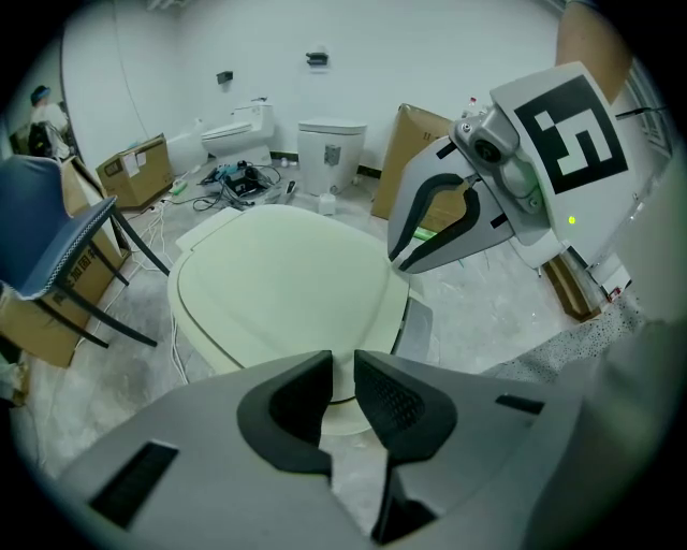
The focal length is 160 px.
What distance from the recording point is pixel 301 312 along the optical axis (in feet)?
0.423

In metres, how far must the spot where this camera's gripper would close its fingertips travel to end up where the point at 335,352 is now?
0.015

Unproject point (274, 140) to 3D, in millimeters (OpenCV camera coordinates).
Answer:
(-779, -1513, 1490)

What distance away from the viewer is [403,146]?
2.223ft

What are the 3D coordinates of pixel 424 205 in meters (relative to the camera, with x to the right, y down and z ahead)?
(0.073, -0.059, 0.131)

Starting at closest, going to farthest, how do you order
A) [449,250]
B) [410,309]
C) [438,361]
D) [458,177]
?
1. [458,177]
2. [449,250]
3. [410,309]
4. [438,361]

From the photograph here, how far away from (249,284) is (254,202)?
96.3 centimetres

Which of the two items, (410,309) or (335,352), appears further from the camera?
(410,309)

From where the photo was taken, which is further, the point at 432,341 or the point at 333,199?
the point at 333,199

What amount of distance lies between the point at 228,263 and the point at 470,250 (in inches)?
8.71

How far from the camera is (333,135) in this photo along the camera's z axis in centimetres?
76.4

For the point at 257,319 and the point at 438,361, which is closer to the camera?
the point at 257,319

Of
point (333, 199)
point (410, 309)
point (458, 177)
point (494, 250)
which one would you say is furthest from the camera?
point (494, 250)

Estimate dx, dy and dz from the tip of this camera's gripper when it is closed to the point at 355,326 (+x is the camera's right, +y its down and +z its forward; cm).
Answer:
(0.3, -1.0, 1.7)

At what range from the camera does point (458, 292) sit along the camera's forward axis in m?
0.723

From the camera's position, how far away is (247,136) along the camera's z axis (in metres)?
1.049

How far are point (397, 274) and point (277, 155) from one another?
2151 mm

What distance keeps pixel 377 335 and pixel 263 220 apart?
176 millimetres

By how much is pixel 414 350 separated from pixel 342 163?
1156 millimetres

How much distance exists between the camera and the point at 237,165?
94.2cm

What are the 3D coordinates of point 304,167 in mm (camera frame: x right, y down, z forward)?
(-253, -700, 964)

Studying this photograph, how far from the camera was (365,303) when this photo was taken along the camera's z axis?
137 mm

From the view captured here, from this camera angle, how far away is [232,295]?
5.04 inches

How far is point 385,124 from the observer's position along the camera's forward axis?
116.4 centimetres

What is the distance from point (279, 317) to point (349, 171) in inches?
51.13

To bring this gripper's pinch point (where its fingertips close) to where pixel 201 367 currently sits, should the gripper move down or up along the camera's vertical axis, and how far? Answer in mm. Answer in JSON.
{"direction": "down", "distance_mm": 244}

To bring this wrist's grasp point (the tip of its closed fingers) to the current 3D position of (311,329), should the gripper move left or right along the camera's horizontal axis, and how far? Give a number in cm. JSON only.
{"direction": "left", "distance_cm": 3.2}
